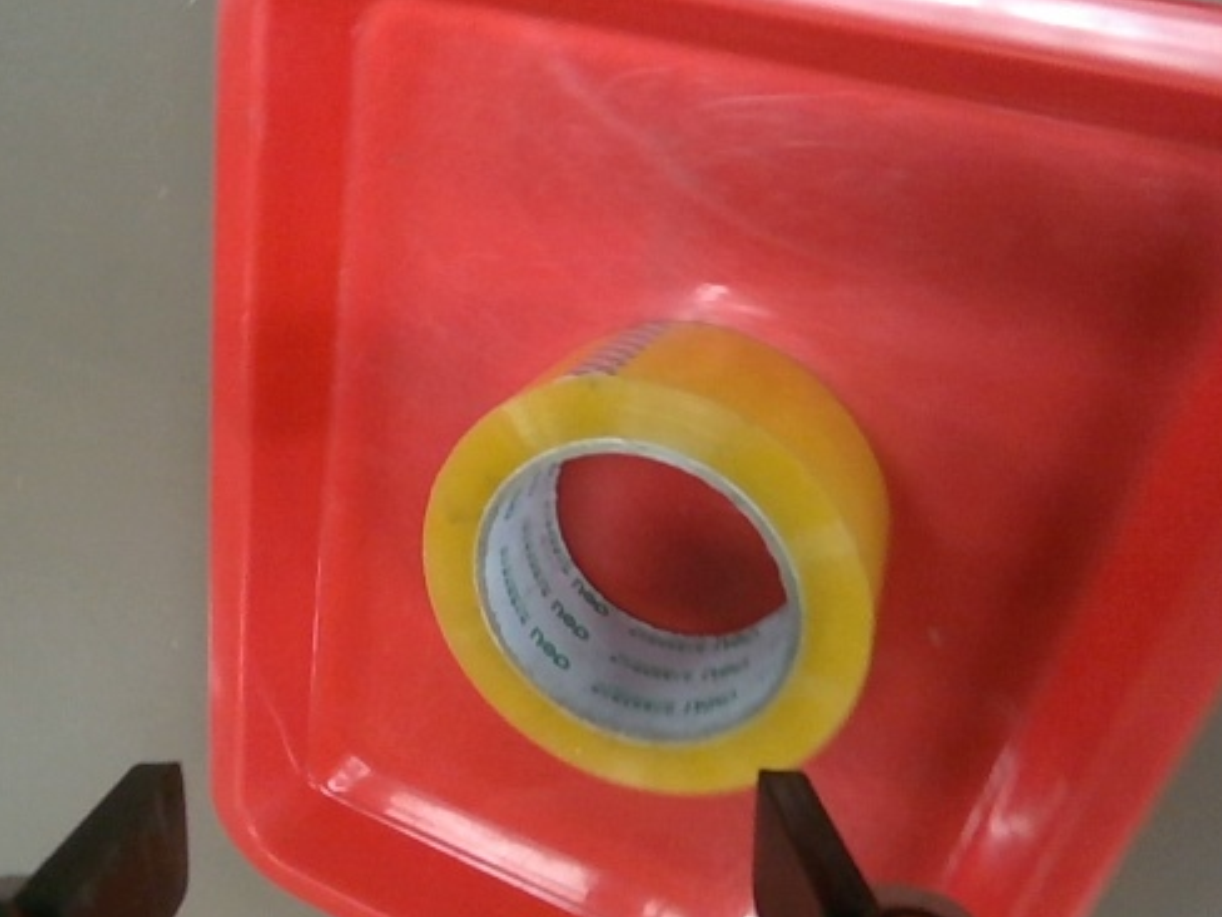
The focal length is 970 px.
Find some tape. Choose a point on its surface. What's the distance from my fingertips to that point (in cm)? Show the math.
Where the fingertips would meet: at (481, 793), depth ≈ 16.4 cm
Tape: at (657, 705), depth ≈ 25.8 cm
Forward = object depth - fingertip depth = 25.8 - 16.4 = 9.4 cm
Right of the fingertips ≈ 4.1 cm
Down from the fingertips ≈ 1.1 cm
Straight-line distance = sqrt(forward^2 + right^2 + down^2) = sqrt(9.4^2 + 4.1^2 + 1.1^2) = 10.3 cm
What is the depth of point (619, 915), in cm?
33.7
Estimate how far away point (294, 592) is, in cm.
32.9
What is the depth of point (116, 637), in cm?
39.4
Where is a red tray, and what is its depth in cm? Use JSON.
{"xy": [1030, 211], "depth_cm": 21.4}
